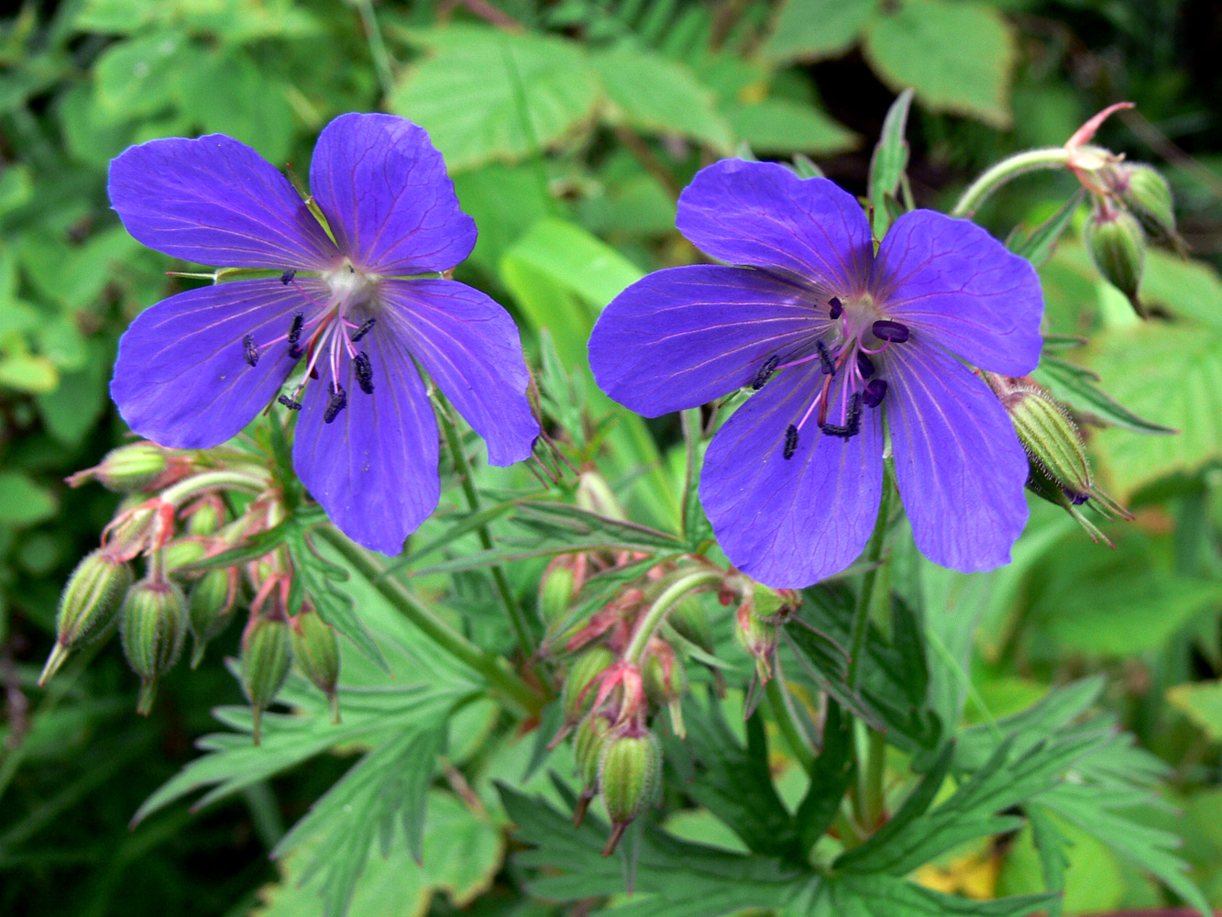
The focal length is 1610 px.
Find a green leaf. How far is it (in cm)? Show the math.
Pixel: (293, 736)
Opposite edges: (132, 820), (447, 692)
Size in pixels = √((447 - 132)² + (820 - 692)²) = 340 px
True size ≈ 3.8 cm
Distance from the camera = focal length × true size / size in pixels = 1610 × 3.8 / 340 = 18.0 cm
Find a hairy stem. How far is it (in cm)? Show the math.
Pixel: (487, 542)
Opposite edges: (437, 395), (528, 657)
Size in pixels = √((528 - 437)² + (657 - 395)²) = 277 px
True size ≈ 2.8 cm
Distance from the camera = focal length × true size / size in pixels = 1610 × 2.8 / 277 = 16.3 cm
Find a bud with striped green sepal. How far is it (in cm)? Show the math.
Pixel: (1053, 450)
Opposite edges: (994, 373), (1110, 543)
Size in pixels = √((1110 - 994)² + (543 - 373)²) = 206 px
True size ≈ 1.8 cm
Distance from the camera = focal length × true size / size in pixels = 1610 × 1.8 / 206 = 14.1 cm
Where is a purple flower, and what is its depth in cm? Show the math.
Pixel: (832, 370)
Opposite edges: (678, 226), (1023, 513)
Size in pixels = √((1023 - 678)² + (513 - 226)²) = 449 px
True size ≈ 3.9 cm
Distance from the camera = focal length × true size / size in pixels = 1610 × 3.9 / 449 = 14.0 cm
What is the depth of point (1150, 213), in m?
0.155
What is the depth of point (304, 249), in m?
0.148
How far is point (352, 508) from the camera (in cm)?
14.5
